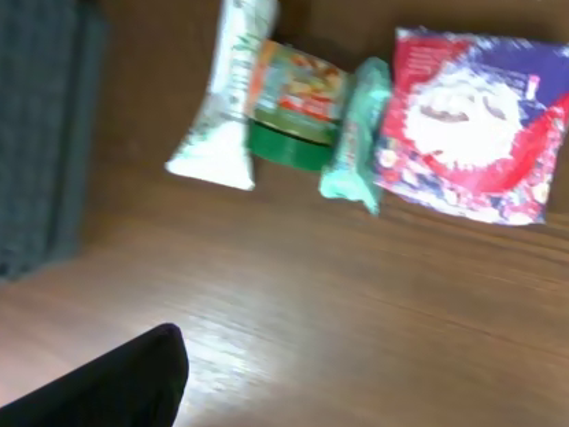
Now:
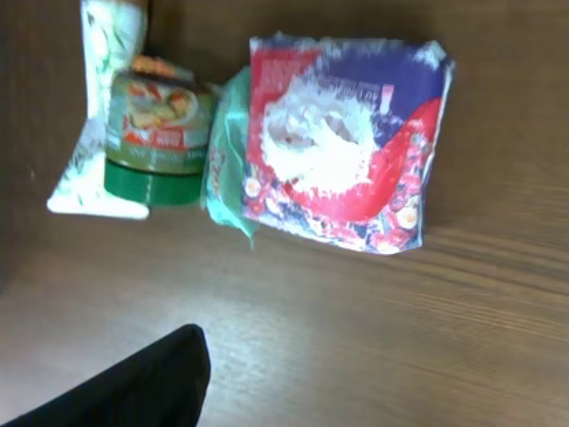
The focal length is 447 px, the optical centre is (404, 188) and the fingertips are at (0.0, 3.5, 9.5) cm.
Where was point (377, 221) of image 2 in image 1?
[513, 194]
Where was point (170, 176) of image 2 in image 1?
[310, 143]
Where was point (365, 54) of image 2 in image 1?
[515, 47]
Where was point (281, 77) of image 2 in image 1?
[430, 62]
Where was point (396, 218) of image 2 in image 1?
[532, 192]
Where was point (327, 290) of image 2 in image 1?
[430, 265]
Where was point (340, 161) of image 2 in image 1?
[487, 137]
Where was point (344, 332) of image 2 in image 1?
[444, 306]
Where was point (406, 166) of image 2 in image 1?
[545, 147]
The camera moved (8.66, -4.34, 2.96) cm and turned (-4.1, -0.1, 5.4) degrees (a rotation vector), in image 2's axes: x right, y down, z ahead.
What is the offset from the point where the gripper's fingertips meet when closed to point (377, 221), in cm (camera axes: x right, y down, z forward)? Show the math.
In image 1: (513, 194)
Lens distortion: small
Corrected for the turn = (513, 194) rotated by (4.1, 0.1, -5.4) degrees = (513, 152)
Parallax in x = 513 - 377 = 136 px
Pixels from centre = 513 - 404 = 109 px
Depth = (focal length * move right - pixels from centre * move ahead) / parallax = (447 * 8.66 - 109 * 2.96) / 136 = (3871.02 - 322.64) / 136 = 3548.38 / 136 = 26.1 cm
Right of the camera = (x - centre x) * depth / focal length = (377 - 404) * 26.1 / 447 = -1.6 cm
Down from the camera = (y - centre y) * depth / focal length = (221 - 188) * 26.1 / 447 = 1.9 cm
Offset = (right, down, depth) - fingertips = (-1.6, 1.9, 26.1) - (0.0, 3.5, 9.5) = (-1.6, -1.6, 16.6) cm
Between the fingers? no
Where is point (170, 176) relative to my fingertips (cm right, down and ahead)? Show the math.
In image 1: (310, 143)
Lens distortion: small
Corrected for the turn = (310, 143) rotated by (4.1, 0.1, -5.4) degrees = (305, 120)
Parallax in x = 305 - 170 = 135 px
Pixels from centre = 305 - 404 = -99 px
Depth = (focal length * move right - pixels from centre * move ahead) / parallax = (447 * 8.66 - (-99) * 2.96) / 135 = (3871.02 - (-293.04)) / 135 = 4164.06 / 135 = 30.8 cm
Right of the camera ~ -16.3 cm
Down from the camera ~ -0.8 cm
Offset = (right, down, depth) - fingertips = (-16.3, -0.8, 30.8) - (0.0, 3.5, 9.5) = (-16.3, -4.3, 21.3) cm
Between the fingers? no
